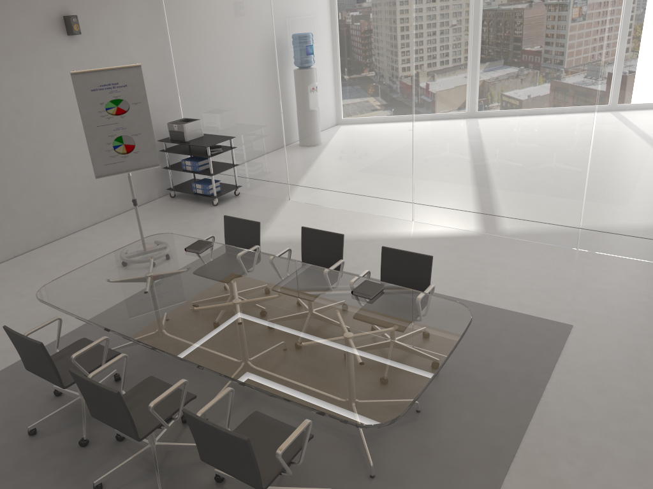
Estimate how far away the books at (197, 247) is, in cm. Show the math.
Endpoints: (184, 251), (213, 242)
Physical size ≈ 25.2 cm
Size in the image = √((213 − 184)² + (251 − 242)²) = 30 px
Focal length ≈ 570 px
Depth = focal length × physical size ÷ size in the image = 570 × 25.2 ÷ 30 = 478.8 cm
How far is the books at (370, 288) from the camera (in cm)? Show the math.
Endpoints: (354, 287), (380, 293)
Physical size ≈ 18.4 cm
Size in the image = √((380 − 354)² + (293 − 287)²) = 27 px
Depth = focal length × physical size ÷ size in the image = 570 × 18.4 ÷ 27 = 388.4 cm
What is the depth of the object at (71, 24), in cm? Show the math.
Endpoints: (70, 15), (74, 35)
Physical size ≈ 24.2 cm
Size in the image = √((74 − 70)² + (35 − 15)²) = 20 px
Depth = focal length × physical size ÷ size in the image = 570 × 24.2 ÷ 20 = 689.7 cm
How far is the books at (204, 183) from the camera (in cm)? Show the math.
Endpoints: (192, 183), (220, 184)
Physical size ≈ 39.9 cm
Size in the image = √((220 − 192)² + (184 − 183)²) = 28 px
Depth = focal length × physical size ÷ size in the image = 570 × 39.9 ÷ 28 = 812.2 cm
